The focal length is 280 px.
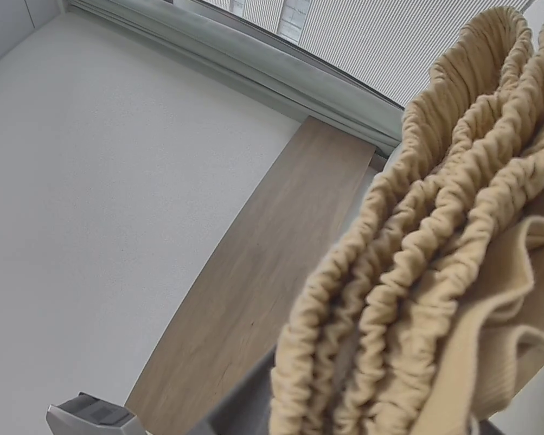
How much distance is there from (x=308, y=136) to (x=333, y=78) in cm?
30.4

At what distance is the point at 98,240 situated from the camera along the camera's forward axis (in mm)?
1098

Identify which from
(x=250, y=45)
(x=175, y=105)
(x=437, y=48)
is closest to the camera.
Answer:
(x=437, y=48)

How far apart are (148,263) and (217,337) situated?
0.379 meters

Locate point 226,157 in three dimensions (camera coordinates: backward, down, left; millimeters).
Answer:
(-1307, -273, 216)

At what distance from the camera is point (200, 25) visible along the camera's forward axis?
47.23 inches

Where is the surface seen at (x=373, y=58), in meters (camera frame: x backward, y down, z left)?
(-1.055, -0.698, -0.422)

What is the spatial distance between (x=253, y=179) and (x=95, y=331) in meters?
0.885

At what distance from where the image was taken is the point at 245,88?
1.409 metres

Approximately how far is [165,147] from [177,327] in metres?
0.779

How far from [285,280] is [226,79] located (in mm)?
1081

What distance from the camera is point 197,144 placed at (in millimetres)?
1312

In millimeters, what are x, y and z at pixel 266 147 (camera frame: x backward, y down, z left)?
(-1360, -336, 35)

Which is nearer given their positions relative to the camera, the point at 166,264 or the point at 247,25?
the point at 166,264

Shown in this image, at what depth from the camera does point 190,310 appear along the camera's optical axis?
3.291 feet

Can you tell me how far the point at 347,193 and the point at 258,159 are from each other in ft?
1.464

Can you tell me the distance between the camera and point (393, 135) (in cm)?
118.2

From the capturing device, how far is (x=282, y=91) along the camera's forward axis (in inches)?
50.31

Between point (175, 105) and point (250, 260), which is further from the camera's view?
point (175, 105)

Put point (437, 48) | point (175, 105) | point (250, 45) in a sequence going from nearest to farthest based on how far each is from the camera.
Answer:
point (437, 48) → point (250, 45) → point (175, 105)

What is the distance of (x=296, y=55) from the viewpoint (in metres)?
1.230

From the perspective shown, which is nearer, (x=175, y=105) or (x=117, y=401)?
(x=117, y=401)

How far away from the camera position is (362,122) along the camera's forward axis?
1.209m
